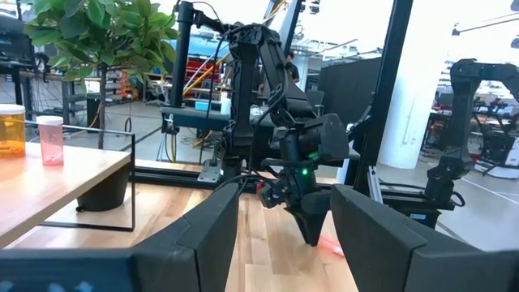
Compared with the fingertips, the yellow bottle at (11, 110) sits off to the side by 33.7 cm to the left.
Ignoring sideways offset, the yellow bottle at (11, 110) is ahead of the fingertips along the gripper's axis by 23.8 cm.
